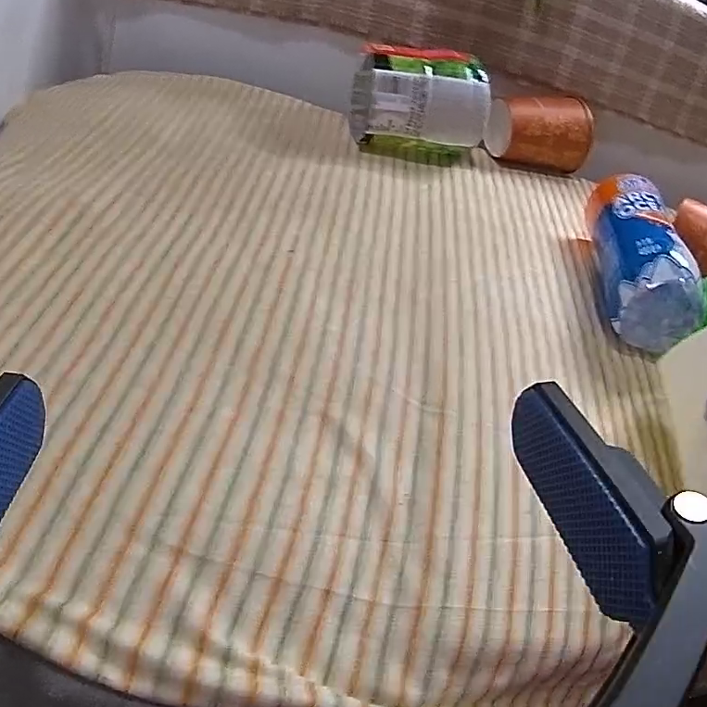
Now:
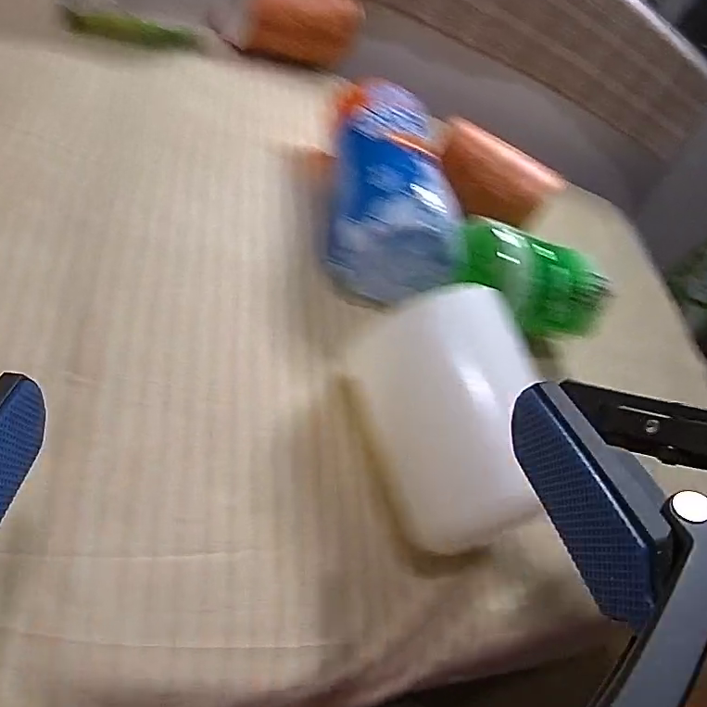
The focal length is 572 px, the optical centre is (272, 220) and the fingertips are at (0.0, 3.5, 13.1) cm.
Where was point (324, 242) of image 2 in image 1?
[600, 308]
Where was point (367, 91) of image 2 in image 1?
[615, 182]
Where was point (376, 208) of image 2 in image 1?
[643, 269]
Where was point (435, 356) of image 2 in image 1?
[701, 384]
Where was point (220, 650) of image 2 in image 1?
[549, 612]
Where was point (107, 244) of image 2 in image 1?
[438, 313]
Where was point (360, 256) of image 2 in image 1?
[632, 312]
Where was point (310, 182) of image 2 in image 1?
[580, 262]
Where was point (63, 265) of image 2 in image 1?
[414, 331]
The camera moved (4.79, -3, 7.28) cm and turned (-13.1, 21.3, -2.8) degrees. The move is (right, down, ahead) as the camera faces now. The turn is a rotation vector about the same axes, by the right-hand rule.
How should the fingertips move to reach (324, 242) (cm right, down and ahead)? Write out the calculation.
Same point in image 1: (600, 308)
Lens distortion: too large to triangulate
Estimated depth ≈ 31.0 cm
Right of the camera = (x - centre x) * depth / focal length = (324 - 272) * 31.0 / 572 = 2.8 cm
Down from the camera = (y - centre y) * depth / focal length = (242 - 220) * 31.0 / 572 = 1.2 cm
Offset = (right, down, depth) - fingertips = (2.8, 1.2, 31.0) - (0.0, 3.5, 13.1) = (2.8, -2.3, 17.9) cm
Between the fingers? no
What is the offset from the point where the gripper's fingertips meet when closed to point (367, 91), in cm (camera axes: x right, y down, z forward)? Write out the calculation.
Same point in image 1: (615, 182)
Lens distortion: too large to triangulate
Estimated depth ≈ 33.2 cm
Right of the camera ≈ 5.7 cm
Down from the camera ≈ -7.7 cm
Offset = (right, down, depth) - fingertips = (5.7, -7.7, 33.2) - (0.0, 3.5, 13.1) = (5.7, -11.2, 20.1) cm
Between the fingers? no
